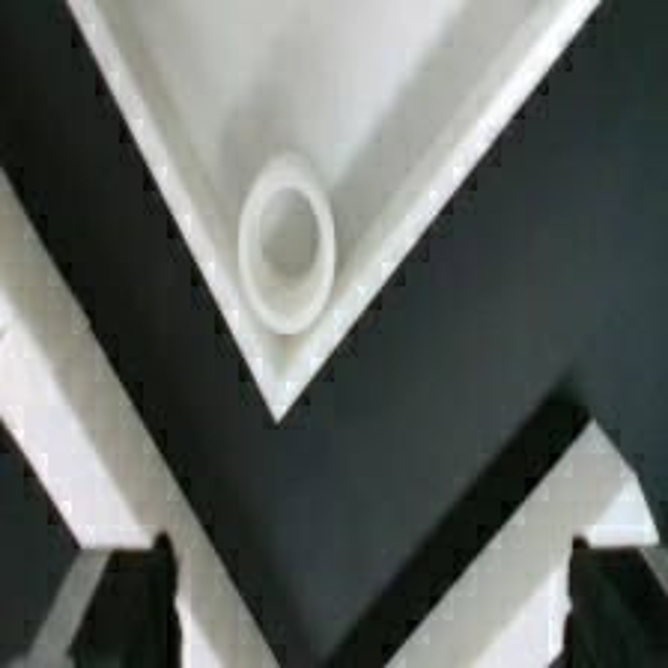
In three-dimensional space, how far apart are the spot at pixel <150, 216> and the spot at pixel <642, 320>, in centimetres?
20.1
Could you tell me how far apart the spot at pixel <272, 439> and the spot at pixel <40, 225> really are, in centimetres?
10.1
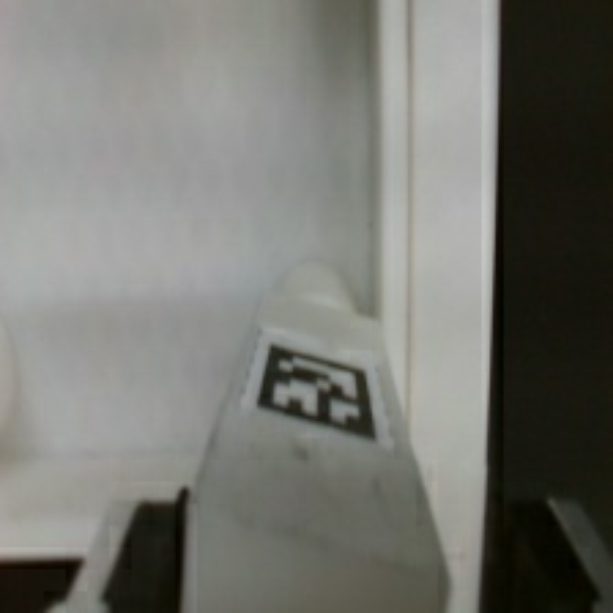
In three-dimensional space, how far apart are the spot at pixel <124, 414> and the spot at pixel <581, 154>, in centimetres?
15.4
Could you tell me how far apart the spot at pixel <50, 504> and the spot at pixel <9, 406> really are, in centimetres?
2.5
